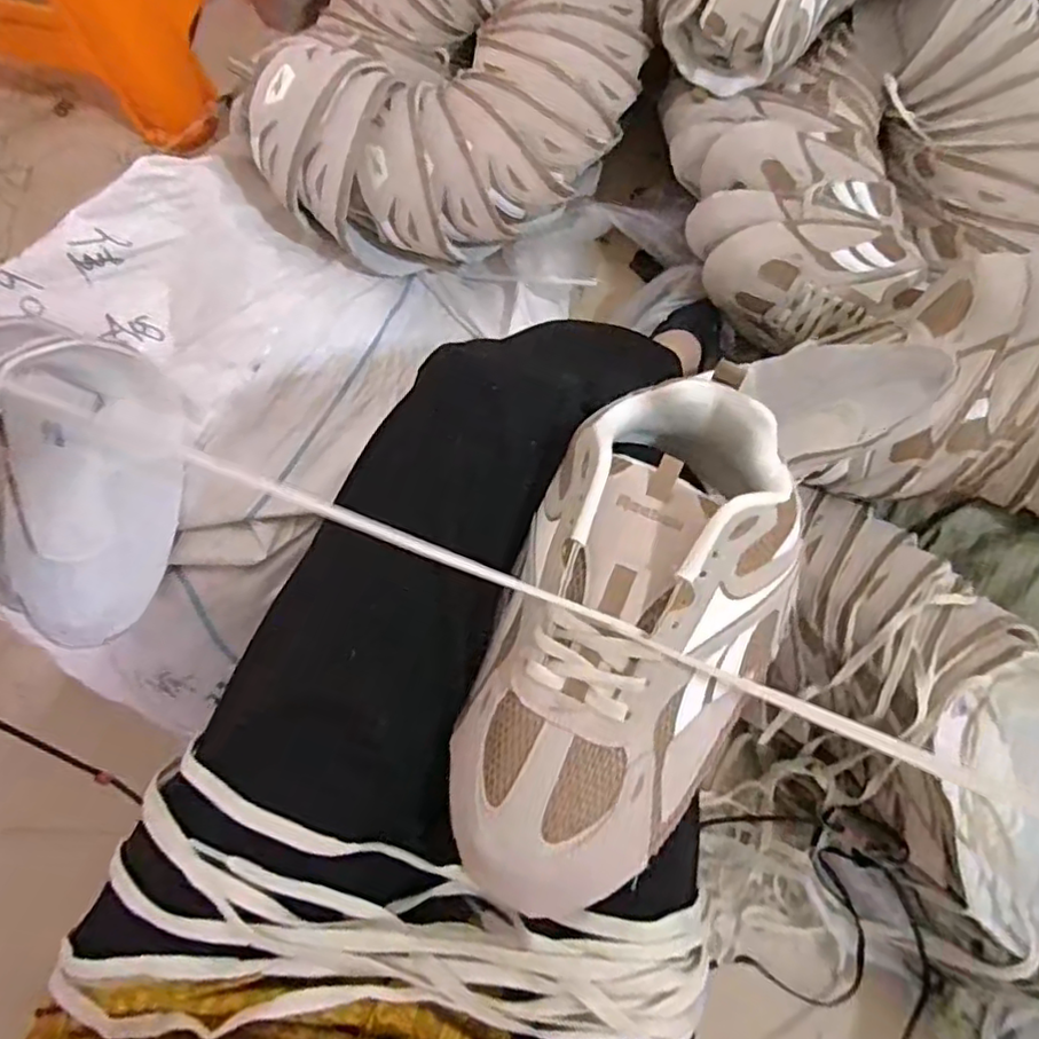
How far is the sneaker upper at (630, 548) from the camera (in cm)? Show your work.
Edge pixels: (730, 385), (530, 917)
Actual span ≈ 27.3 cm
Span in the image = √((730 - 530)² + (917 - 385)²) = 568 px
Focal length ≈ 700 px
Depth = focal length × actual span / span in the image = 700 × 27.3 / 568 = 33.6 cm
